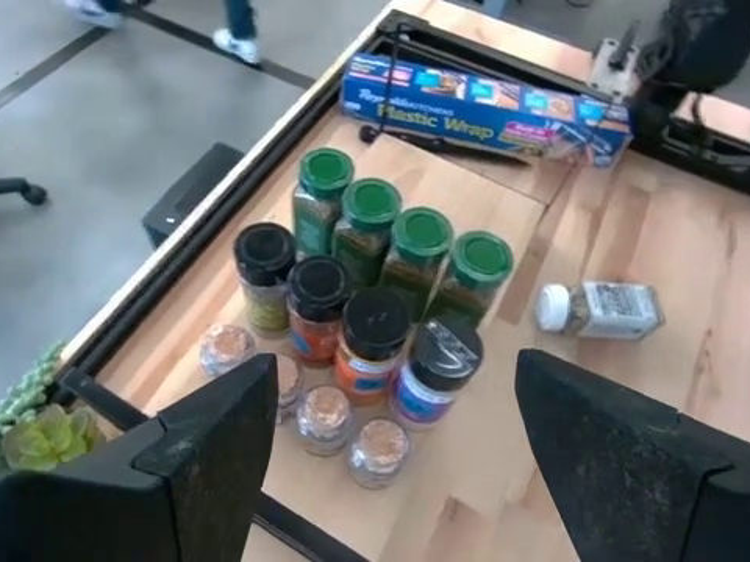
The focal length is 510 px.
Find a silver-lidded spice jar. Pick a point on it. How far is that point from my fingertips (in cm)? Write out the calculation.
Where the fingertips would meet: at (393, 373), depth ≈ 11.0 cm
Silver-lidded spice jar: at (324, 412), depth ≈ 34.3 cm
Forward = object depth − fingertip depth = 34.3 − 11.0 = 23.3 cm
Right of the fingertips ≈ -2.5 cm
Down from the fingertips ≈ 6.7 cm
Distance = √(forward² + right² + down²) = √(23.3² + (-2.5)² + 6.7²) = 24.4 cm
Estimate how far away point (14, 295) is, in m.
1.359
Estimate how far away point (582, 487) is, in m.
0.081
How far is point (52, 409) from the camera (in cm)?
36.5
